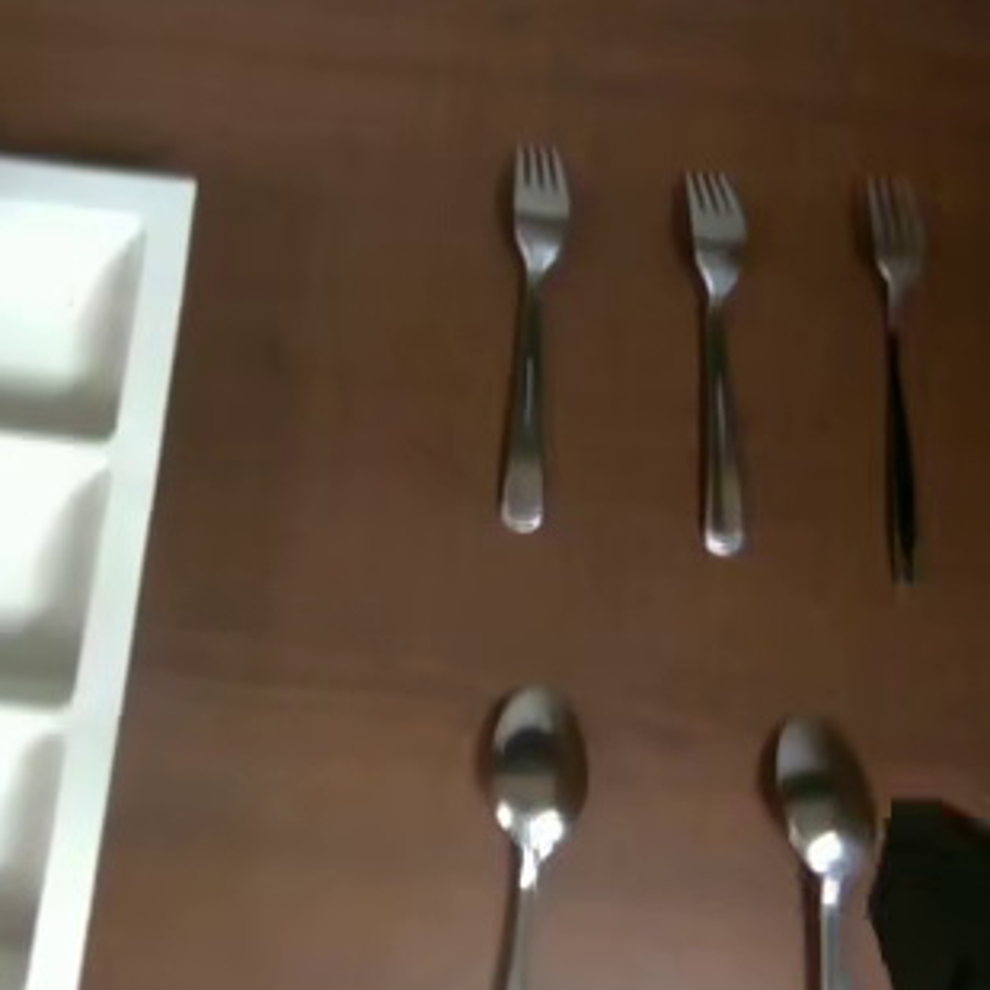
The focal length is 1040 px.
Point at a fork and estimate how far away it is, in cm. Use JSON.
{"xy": [710, 196], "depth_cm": 50.5}
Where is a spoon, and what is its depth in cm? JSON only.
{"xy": [531, 745], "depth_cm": 43.3}
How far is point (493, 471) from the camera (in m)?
0.466
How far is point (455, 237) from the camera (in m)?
0.491
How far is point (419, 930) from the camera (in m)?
0.415
